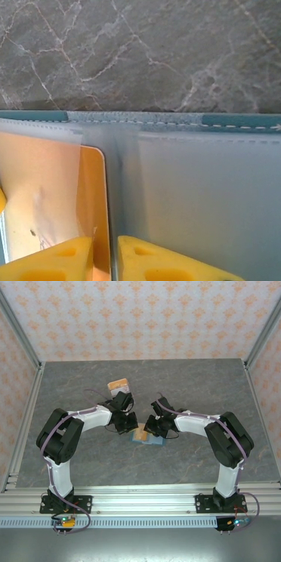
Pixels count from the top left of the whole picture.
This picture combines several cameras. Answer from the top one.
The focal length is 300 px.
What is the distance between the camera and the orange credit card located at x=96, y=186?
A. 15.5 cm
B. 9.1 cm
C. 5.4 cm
B.

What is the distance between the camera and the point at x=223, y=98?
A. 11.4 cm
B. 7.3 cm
B.

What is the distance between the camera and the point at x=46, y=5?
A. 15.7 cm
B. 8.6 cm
B.

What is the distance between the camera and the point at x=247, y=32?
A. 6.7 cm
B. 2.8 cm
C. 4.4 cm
A.

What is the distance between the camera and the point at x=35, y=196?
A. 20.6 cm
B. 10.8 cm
B.

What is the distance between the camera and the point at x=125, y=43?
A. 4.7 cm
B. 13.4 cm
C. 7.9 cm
C.

